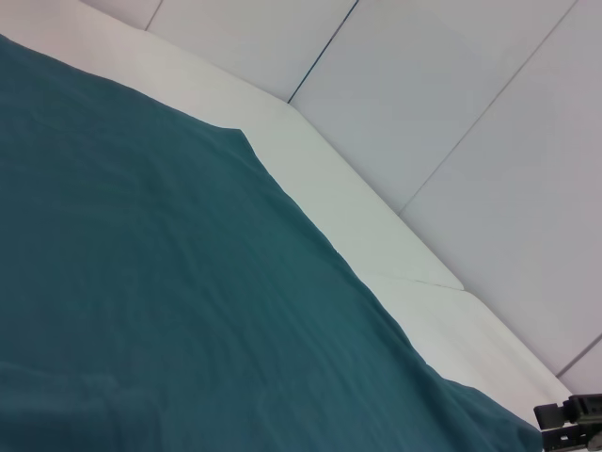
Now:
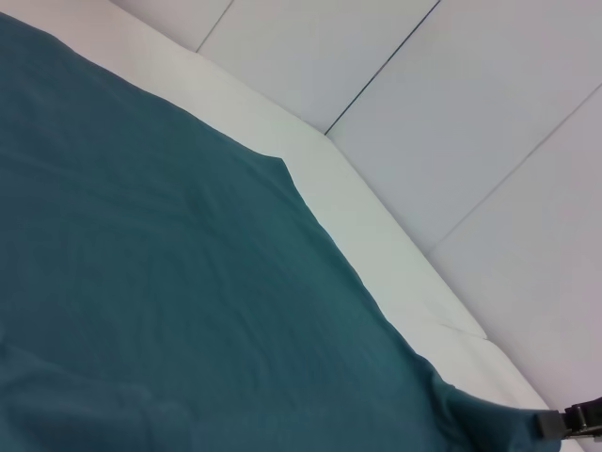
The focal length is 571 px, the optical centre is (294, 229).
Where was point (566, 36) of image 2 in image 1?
out of view
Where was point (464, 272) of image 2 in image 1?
[437, 227]
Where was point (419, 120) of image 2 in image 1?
[379, 78]
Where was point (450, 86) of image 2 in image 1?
[407, 40]
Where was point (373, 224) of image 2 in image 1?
[343, 188]
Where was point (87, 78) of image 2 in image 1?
[26, 66]
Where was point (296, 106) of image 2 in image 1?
[255, 76]
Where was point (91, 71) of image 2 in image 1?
[30, 58]
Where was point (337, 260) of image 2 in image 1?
[306, 228]
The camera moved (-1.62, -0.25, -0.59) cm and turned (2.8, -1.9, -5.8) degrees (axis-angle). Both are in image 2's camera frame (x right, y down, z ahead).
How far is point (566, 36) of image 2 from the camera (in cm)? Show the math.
In image 1: out of view, so can't triangulate
Estimated depth ≈ 96.7 cm
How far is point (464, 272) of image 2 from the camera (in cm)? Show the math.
In image 1: (437, 227)
Lens distortion: small
With the camera's turn undone = (437, 227) rotated by (-2.8, 1.9, 5.8) degrees = (456, 271)
Shift in x = 456 - 464 = -8 px, too small to triangulate
Estimated depth ≈ 101.3 cm
